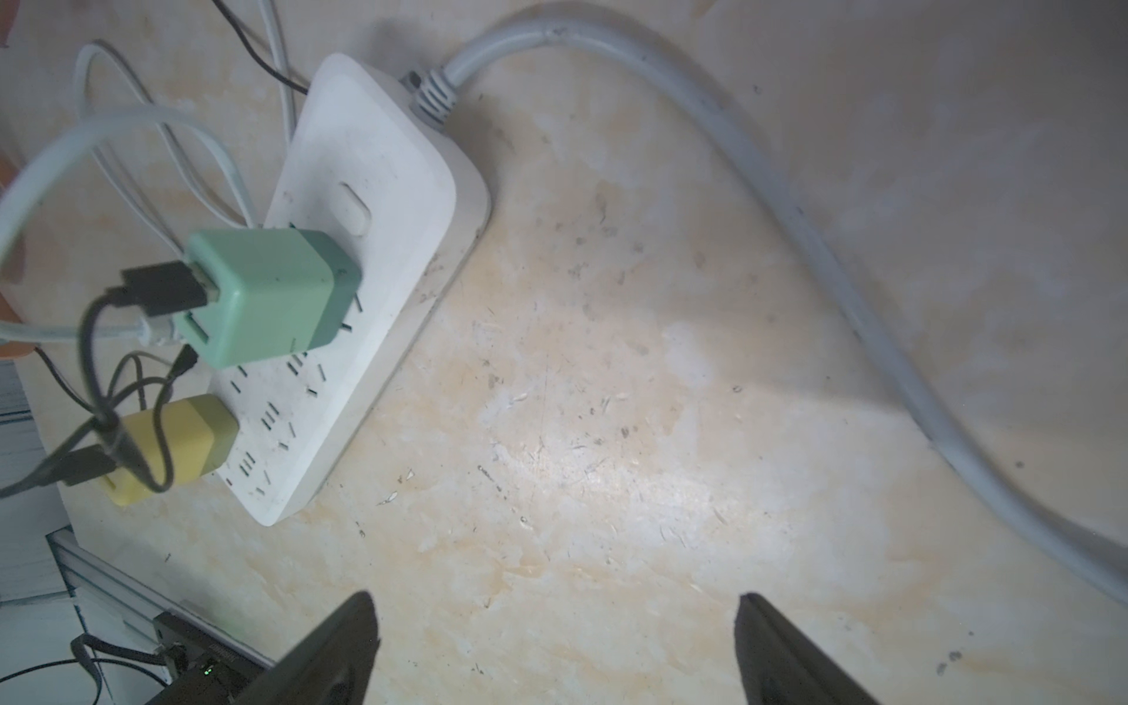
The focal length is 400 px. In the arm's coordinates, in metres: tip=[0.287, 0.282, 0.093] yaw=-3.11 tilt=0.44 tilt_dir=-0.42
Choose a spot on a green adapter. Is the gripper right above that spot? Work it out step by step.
Green adapter: pixel (284, 277)
Going straight down, the gripper lands at: (630, 450)
Offset right in the image ≈ -0.108 m
Offset up in the image ≈ 0.064 m
Image right, in the arm's axes = (cos(yaw), sin(yaw)) = (cos(-3.11), sin(-3.11)) = (-1.000, -0.032)
Image up, in the arm's axes = (-sin(yaw), cos(yaw)) = (0.032, -1.000)
Move = offset right × image right + offset up × image up = -0.108 × (-1.000, -0.032) + 0.064 × (0.032, -1.000) = (0.110, -0.061) m
New position = tip + move = (0.287, 0.282) + (0.110, -0.061) = (0.397, 0.221) m
Length of the move = √(0.110² + (-0.061)²) = 0.126 m
Lined up (within 0.02 m)? 0.126 ≥ 0.02, so no
